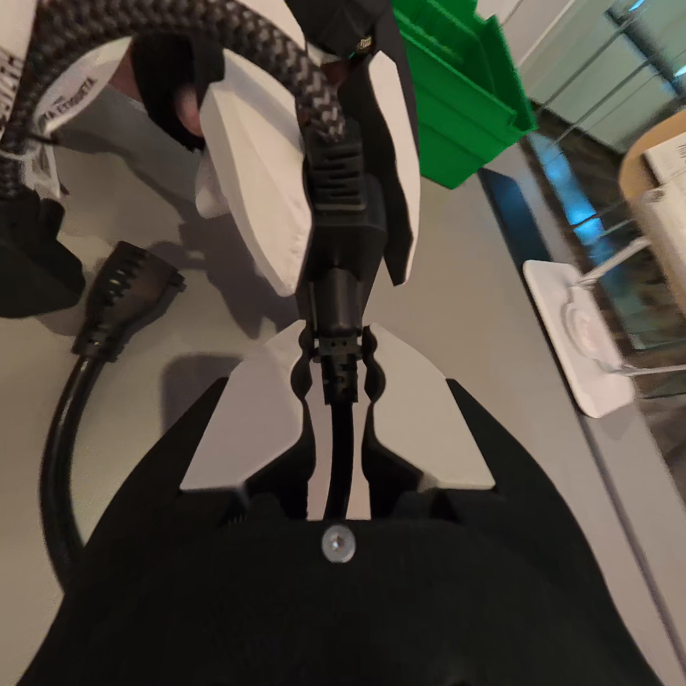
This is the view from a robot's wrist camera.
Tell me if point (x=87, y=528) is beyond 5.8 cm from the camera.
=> Yes
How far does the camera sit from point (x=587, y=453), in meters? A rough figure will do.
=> 0.34 m
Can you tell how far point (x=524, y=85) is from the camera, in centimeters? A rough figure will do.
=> 265 cm
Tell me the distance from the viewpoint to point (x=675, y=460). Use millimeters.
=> 2033 mm
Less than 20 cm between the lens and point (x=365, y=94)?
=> Yes
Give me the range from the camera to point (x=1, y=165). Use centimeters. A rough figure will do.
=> 7 cm
